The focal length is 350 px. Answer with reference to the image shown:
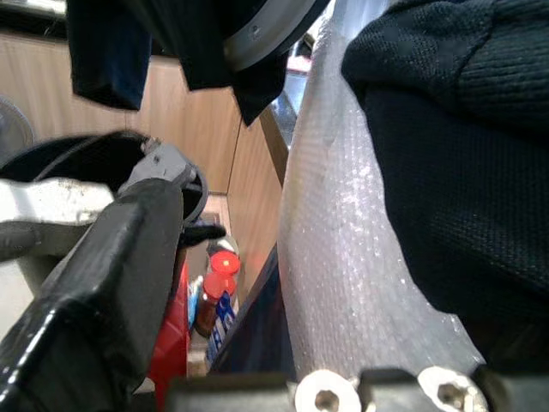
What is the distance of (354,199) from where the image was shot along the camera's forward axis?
223 millimetres

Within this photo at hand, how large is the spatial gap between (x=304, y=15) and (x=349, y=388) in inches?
11.71

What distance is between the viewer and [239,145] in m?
0.984

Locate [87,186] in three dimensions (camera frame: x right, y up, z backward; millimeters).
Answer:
(-175, 15, -323)

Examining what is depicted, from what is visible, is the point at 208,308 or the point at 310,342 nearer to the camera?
the point at 310,342

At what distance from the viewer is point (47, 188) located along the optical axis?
11.59 inches

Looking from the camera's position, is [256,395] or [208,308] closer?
[256,395]

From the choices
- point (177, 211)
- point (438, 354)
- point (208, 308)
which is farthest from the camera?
point (208, 308)

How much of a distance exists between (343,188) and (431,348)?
112mm

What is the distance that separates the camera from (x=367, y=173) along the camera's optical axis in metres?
0.212

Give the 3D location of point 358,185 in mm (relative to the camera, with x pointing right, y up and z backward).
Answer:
(53, 11, -221)

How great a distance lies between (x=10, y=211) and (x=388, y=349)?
11.10 inches

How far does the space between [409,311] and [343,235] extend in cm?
6.8

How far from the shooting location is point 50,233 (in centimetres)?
28.4

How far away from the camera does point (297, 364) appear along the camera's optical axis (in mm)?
299

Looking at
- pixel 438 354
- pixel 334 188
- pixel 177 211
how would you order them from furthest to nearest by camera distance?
pixel 334 188 → pixel 438 354 → pixel 177 211

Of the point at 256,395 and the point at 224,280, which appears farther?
the point at 224,280

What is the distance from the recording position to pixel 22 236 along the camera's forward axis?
0.882 feet

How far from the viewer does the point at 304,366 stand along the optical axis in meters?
0.278

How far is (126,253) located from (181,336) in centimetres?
60.3

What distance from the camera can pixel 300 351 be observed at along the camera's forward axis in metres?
0.289

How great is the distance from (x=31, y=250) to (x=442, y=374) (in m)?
0.312

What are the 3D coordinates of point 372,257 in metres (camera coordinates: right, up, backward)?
(0.057, -0.031, -0.203)
